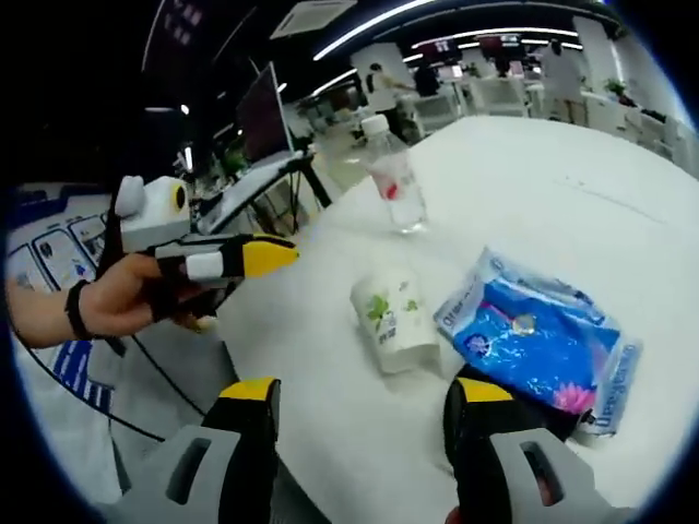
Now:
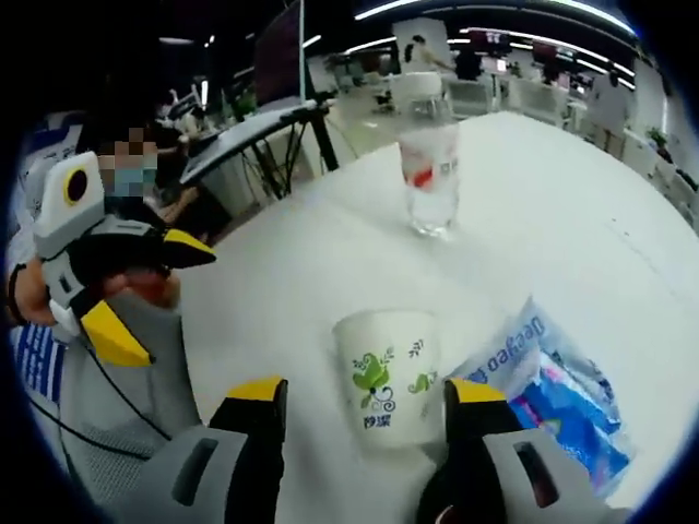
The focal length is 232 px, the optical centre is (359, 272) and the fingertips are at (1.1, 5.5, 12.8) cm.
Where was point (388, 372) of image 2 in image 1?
[388, 302]
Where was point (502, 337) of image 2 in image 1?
[470, 277]
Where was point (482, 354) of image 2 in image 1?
[458, 294]
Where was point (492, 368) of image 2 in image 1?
[466, 296]
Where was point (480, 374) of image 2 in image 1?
[459, 305]
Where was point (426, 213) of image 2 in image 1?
[402, 216]
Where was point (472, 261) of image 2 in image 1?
[445, 240]
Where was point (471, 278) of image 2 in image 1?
[445, 252]
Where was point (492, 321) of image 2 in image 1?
[465, 274]
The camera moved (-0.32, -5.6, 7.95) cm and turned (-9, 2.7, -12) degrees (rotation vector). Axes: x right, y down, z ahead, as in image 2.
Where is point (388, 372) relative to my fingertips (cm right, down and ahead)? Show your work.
Match in image 1: (388, 302)
Lens distortion: too large to triangulate
Depth ≈ 11.8 cm
Right of the camera ≈ 1.6 cm
Down from the camera ≈ 5.5 cm
From the fingertips = (right, down, depth) - fingertips = (1.6, 5.5, 11.8) - (1.1, 5.5, 12.8) = (0.5, 0.0, -1.0) cm
Would the fingertips close on that exact spot? yes
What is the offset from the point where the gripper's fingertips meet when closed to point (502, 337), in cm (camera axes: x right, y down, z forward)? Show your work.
Match in image 1: (470, 277)
Lens distortion: too large to triangulate
Depth ≈ 14.7 cm
Right of the camera ≈ 10.9 cm
Down from the camera ≈ 5.0 cm
From the fingertips = (right, down, depth) - fingertips = (10.9, 5.0, 14.7) - (1.1, 5.5, 12.8) = (9.8, -0.5, 1.9) cm
Would the fingertips close on that exact spot? no
